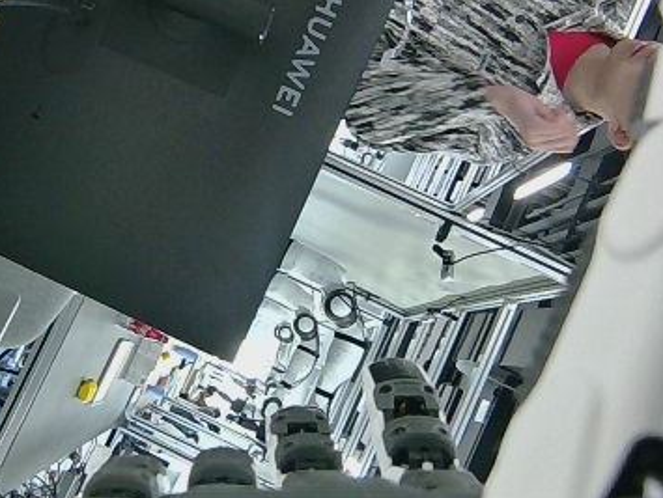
Along the viewing direction, how far away is pixel (589, 262) in millimetres? 101 mm
i need the depth for pixel (540, 135)
I need it in millimetres. 1434 mm
Check whether the distance from the camera to pixel (297, 142) is below 1800 mm. yes
Pixel (23, 166): less than 1200 mm from camera? yes
